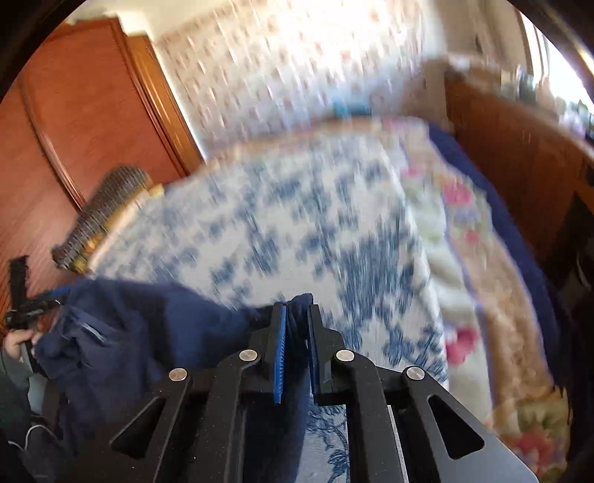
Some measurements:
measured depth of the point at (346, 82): 1468 mm
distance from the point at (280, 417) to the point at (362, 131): 1284 mm
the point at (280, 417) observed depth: 94 mm
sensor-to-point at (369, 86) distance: 1435 mm
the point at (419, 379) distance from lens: 61 mm
